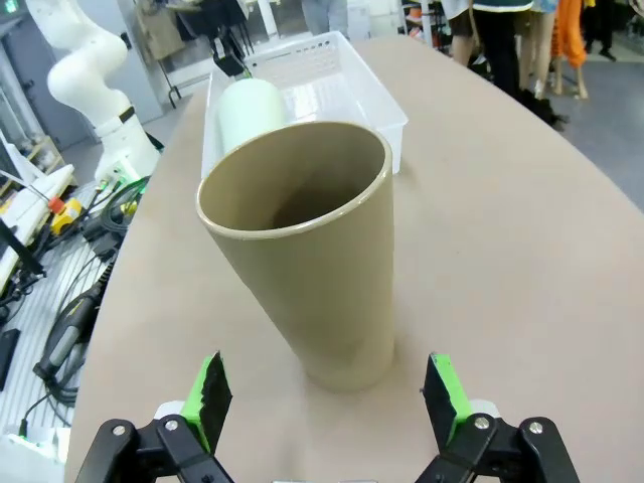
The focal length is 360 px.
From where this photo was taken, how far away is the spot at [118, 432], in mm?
83 millimetres
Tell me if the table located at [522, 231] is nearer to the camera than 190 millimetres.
no
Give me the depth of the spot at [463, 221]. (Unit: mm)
325 millimetres
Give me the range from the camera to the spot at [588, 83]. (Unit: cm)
224.3 centimetres
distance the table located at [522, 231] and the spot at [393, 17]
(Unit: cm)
412.3 centimetres
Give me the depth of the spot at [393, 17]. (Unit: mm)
3426 millimetres
